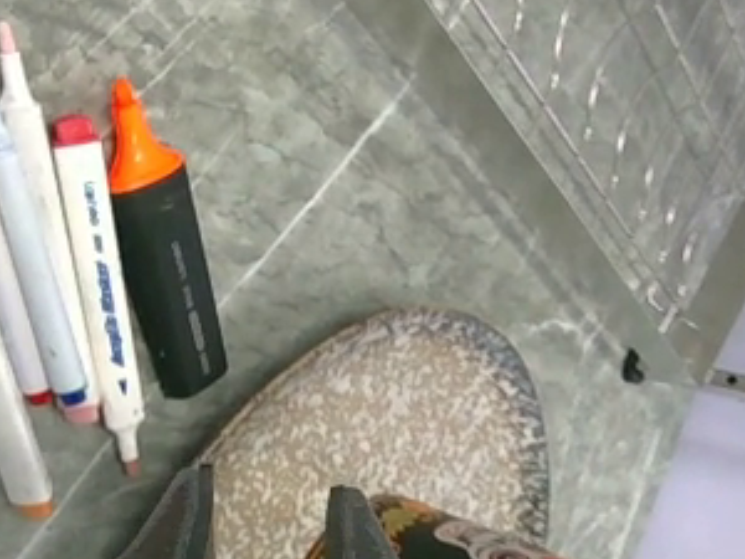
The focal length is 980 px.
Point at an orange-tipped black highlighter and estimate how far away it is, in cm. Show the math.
Position in the image: (162, 259)
Edges: (126, 79), (191, 393)
Size in pixels = √((191 − 126)² + (393 − 79)²) = 321 px
Real size ≈ 9.8 cm
Distance = focal length × real size / size in pixels = 980 × 9.8 / 321 = 29.9 cm
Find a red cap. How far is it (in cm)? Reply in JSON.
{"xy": [73, 132], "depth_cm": 26.1}
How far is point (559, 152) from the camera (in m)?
0.462
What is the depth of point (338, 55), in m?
0.342
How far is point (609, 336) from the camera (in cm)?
55.4
